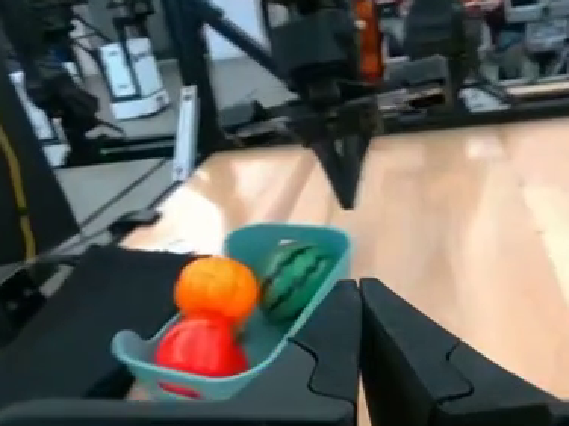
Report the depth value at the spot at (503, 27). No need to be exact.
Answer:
1998mm
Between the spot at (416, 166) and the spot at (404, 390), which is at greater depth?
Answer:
The spot at (416, 166)
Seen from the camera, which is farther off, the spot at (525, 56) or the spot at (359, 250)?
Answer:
The spot at (525, 56)
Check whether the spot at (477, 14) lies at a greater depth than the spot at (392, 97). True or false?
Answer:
True
